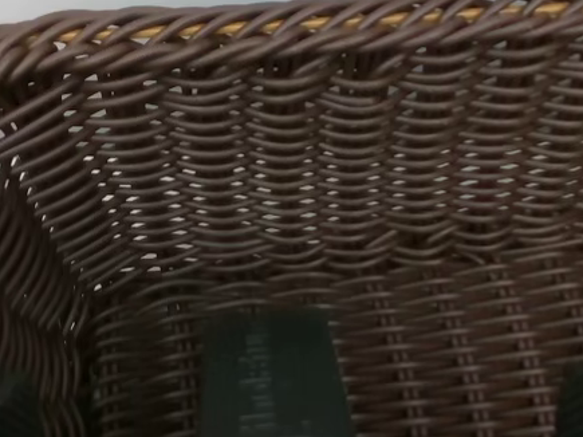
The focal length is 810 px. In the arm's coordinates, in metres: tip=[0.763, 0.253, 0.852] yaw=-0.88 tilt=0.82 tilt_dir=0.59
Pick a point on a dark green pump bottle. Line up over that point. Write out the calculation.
Dark green pump bottle: pixel (268, 412)
Where the gripper would land: (264, 433)
Offset right in the picture ≈ 0.002 m
Offset up in the picture ≈ 0.005 m
Picture right, in the arm's axes = (cos(yaw), sin(yaw)) = (cos(-0.88), sin(-0.88)) = (0.637, -0.771)
Picture up, in the arm's axes = (-sin(yaw), cos(yaw)) = (0.771, 0.637)
Move = offset right · picture right + offset up · picture up = 0.002 · (0.637, -0.771) + 0.005 · (0.771, 0.637) = (0.005, 0.002) m
Goal = tip + move = (0.763, 0.253) + (0.005, 0.002) = (0.768, 0.255) m
Length of the move = √(0.005² + 0.002²) = 0.005 m
Lined up already (within 0.02 m)? 0.005 < 0.02, so yes
